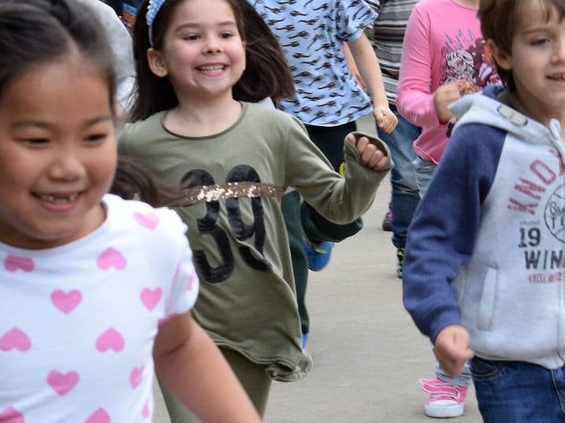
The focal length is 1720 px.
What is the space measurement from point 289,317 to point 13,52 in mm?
1707

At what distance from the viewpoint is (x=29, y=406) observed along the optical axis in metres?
2.50

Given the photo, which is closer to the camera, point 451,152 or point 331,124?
point 451,152

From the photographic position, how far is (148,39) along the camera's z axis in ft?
14.4

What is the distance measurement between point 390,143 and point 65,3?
15.6 ft

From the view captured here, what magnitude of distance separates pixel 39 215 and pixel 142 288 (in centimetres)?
24

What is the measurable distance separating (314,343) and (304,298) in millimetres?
860

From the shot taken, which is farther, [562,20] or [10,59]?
[562,20]

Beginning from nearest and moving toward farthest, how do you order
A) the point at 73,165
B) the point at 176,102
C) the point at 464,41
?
1. the point at 73,165
2. the point at 176,102
3. the point at 464,41

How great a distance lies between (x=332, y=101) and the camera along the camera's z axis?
6520mm

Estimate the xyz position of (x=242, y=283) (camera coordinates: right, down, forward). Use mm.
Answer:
(-92, 167, 4027)

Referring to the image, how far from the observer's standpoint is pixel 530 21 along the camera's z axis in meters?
3.66

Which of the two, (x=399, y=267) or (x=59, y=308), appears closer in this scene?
(x=59, y=308)

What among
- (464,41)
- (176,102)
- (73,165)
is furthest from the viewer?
(464,41)

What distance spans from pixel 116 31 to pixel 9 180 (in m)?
1.62

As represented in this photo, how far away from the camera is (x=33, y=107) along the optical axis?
2.44m

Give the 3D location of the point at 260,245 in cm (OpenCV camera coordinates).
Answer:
(-5, 8, 404)

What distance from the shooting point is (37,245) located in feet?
8.36

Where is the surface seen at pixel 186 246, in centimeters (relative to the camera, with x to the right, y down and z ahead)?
(-15, 5, 272)

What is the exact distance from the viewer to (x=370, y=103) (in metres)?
6.78

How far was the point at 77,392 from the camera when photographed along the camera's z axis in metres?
2.53

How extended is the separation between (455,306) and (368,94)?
3466 millimetres

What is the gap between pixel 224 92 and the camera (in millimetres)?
4202
